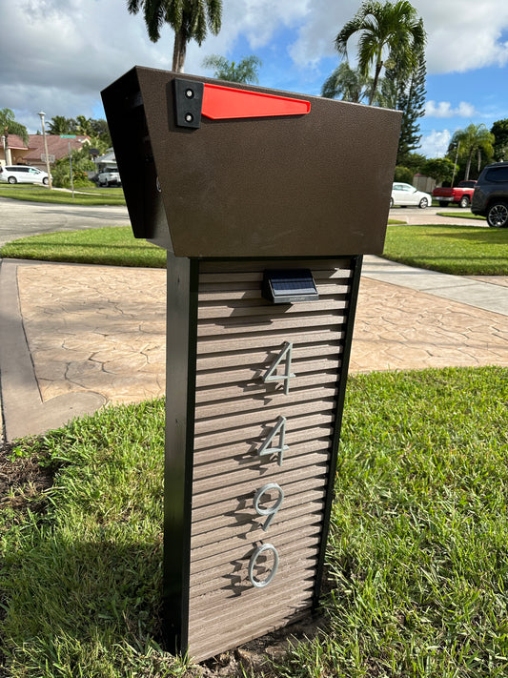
[INFO] the wood slat panel at (240, 440) or the red mailbox flag farther away: the wood slat panel
[INFO] the wood slat panel at (240, 440) width (real): 0.34 m
[INFO] the brown metal mailbox span: 1.27 m
[INFO] the red mailbox flag size along longest axis: 0.20 m
[INFO] the wood slat panel at (240, 440) length estimate: 0.96 m
